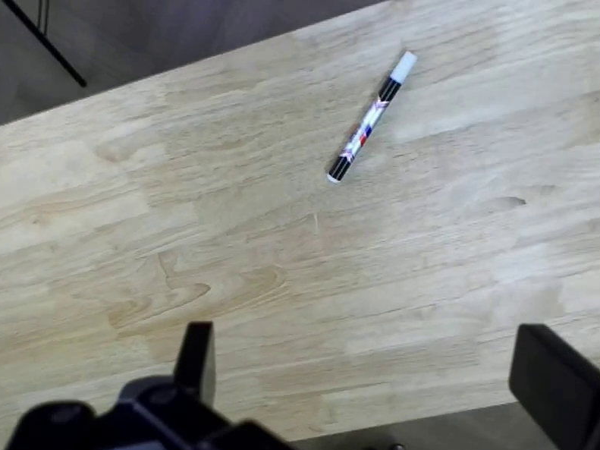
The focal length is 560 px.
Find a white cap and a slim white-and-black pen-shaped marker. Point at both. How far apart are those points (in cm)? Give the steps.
White cap: at (409, 58), depth ≈ 54.2 cm
Slim white-and-black pen-shaped marker: at (338, 169), depth ≈ 59.3 cm
Offset in the image plane ≈ 11.6 cm
Depth offset = 59.3 − 54.2 = 5.1 cm
Distance = √(offset in the image plane² + depth offset²) = √(11.6² + 5.1²) = 12.7 cm
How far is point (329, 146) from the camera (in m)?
0.599
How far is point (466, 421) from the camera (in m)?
1.559
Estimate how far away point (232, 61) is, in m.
0.567
